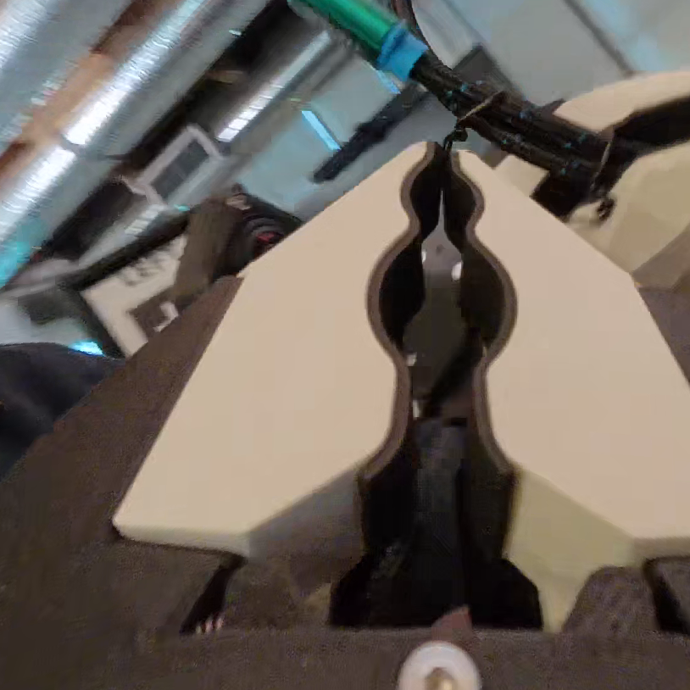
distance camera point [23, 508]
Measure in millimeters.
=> 74 mm.
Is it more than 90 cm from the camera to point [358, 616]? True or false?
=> False.
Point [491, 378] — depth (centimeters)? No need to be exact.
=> 8 cm.
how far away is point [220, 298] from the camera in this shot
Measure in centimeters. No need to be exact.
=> 10 cm.
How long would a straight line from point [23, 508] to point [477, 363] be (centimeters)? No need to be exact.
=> 14 cm.
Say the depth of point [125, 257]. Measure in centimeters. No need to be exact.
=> 84 cm.
